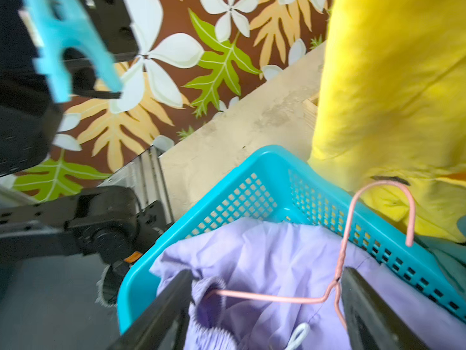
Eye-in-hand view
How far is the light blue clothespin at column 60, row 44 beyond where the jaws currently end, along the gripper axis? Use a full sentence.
The axial distance from the jaws to the light blue clothespin at column 60, row 44 is 2.4 cm.
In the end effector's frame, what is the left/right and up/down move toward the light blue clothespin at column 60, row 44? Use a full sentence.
The gripper is lined up with the light blue clothespin at column 60, row 44 once it moves 7.6 cm to the left and 8.8 cm up.
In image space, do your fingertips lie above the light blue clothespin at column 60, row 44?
No.
